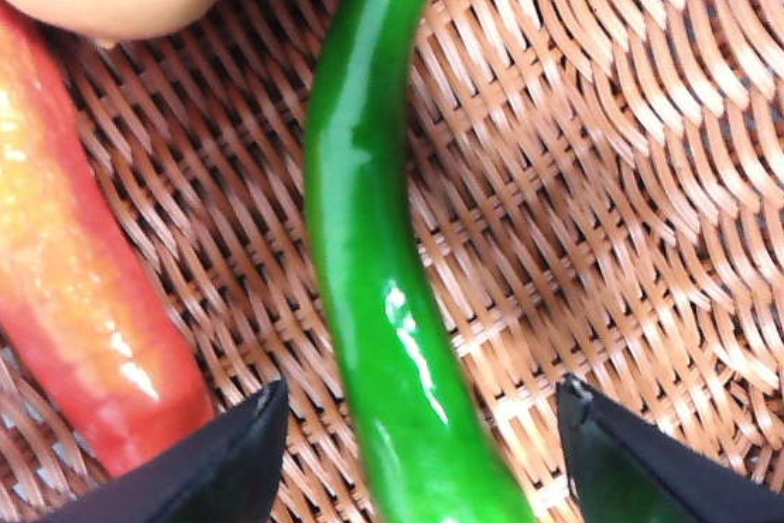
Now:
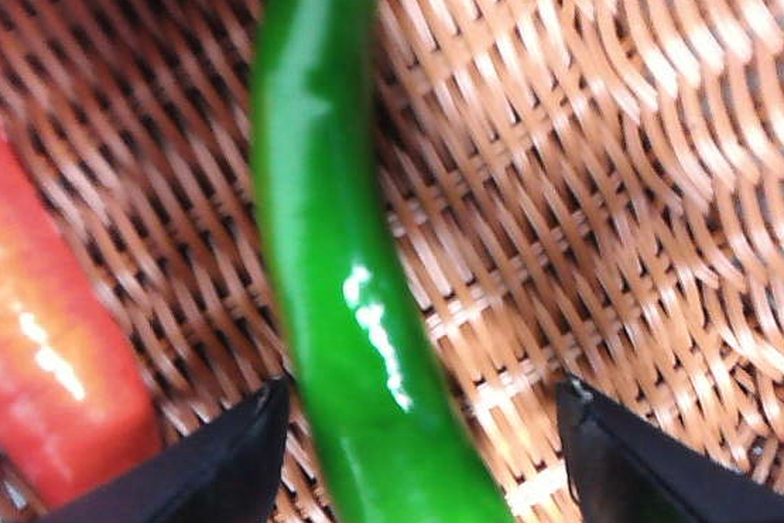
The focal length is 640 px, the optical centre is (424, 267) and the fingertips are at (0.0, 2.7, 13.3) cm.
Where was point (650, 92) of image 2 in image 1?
[642, 140]
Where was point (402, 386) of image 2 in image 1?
[435, 392]
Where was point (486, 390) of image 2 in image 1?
[506, 403]
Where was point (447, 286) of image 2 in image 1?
[469, 310]
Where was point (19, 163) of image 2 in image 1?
[108, 206]
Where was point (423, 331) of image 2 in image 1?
[450, 347]
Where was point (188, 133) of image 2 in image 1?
[247, 180]
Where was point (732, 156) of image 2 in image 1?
[713, 194]
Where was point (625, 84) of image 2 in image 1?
[620, 133]
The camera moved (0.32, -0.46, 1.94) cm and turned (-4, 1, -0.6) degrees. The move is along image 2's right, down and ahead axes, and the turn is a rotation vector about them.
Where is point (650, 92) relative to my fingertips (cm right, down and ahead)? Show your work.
Match in image 1: (642, 140)
Lens distortion: small, but the parallax is too slight for a reliable depth
Estimated depth ≈ 12.5 cm
Right of the camera = (x − centre x) × depth ÷ focal length = (650 − 424) × 12.5 ÷ 640 = 4.4 cm
Down from the camera = (y − centre y) × depth ÷ focal length = (92 − 267) × 12.5 ÷ 640 = -3.4 cm
From the fingertips = (right, down, depth) − fingertips = (4.4, -3.4, 12.5) − (0.0, 2.7, 13.3) = (4.4, -6.1, -0.8) cm
If I closed now, would that point be between the fingertips? no
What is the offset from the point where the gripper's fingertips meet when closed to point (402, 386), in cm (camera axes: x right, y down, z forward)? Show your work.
Match in image 1: (435, 392)
Lens distortion: small
Without the rotation = (435, 392) rotated by (4, -1, 0.6) degrees = (423, 346)
Parallax in y = 346 − 386 = -40 px
Pixels from centre = 346 − 267 = 79 px
Depth = (focal length × move down − pixels from centre × move ahead) ÷ parallax = (640 × (-0.46) − 79 × 1.94) ÷ (-40) = (-294.4 − 153.26) ÷ (-40) = -447.66 ÷ (-40) = 11.2 cm
Right of the camera = (x − centre x) × depth ÷ focal length = (402 − 424) × 11.2 ÷ 640 = -0.4 cm
Down from the camera = (y − centre y) × depth ÷ focal length = (386 − 267) × 11.2 ÷ 640 = 2.1 cm
From the fingertips = (right, down, depth) − fingertips = (-0.4, 2.1, 11.2) − (0.0, 2.7, 13.3) = (-0.4, -0.6, -2.1) cm
If I closed now, would that point be between the fingertips? maybe
